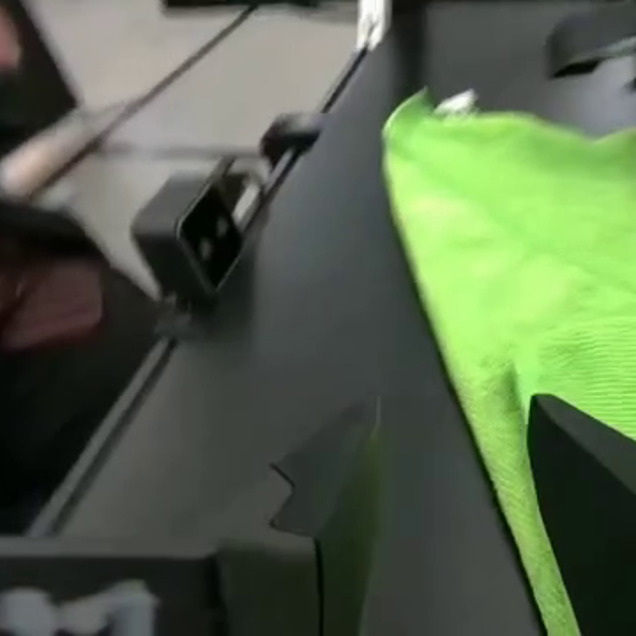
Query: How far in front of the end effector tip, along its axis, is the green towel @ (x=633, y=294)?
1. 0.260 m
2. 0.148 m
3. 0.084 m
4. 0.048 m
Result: 2.
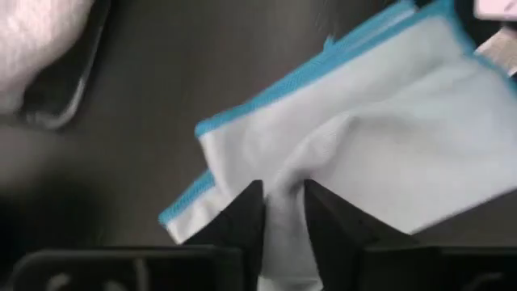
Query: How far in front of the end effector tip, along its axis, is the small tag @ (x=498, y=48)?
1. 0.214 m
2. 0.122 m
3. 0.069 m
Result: 3.
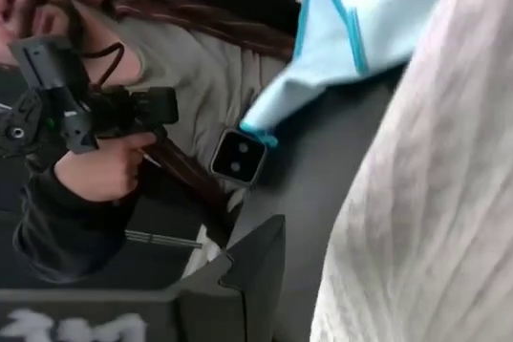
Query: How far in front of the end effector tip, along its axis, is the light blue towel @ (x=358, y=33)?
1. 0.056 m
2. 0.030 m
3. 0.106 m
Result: 3.
